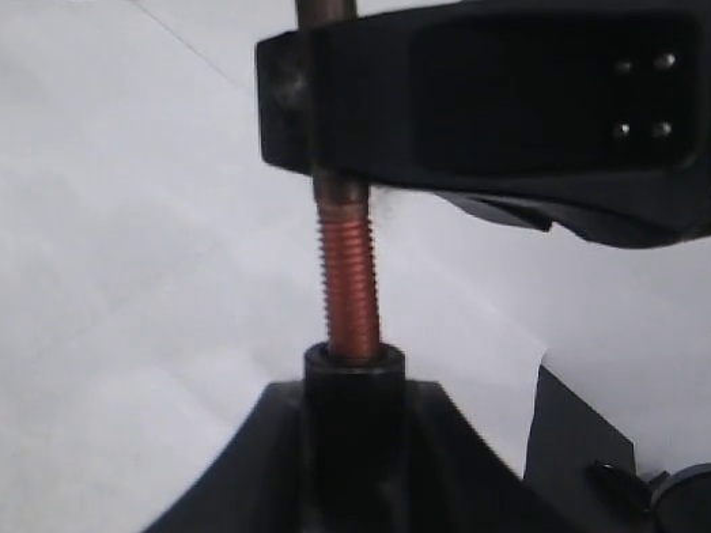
Is it the spot at pixel [135, 239] or the sleeve at [354, 415] that's farther from the camera? -> The farther one is the spot at pixel [135, 239].
If I'm looking through this camera, how far away is the spot at pixel [476, 117]? -> Somewhere near 9.4 cm.
How much deeper does the spot at pixel [40, 57] sit in the image than the bolt at [350, 287]? -> The spot at pixel [40, 57] sits 40.4 cm further back.
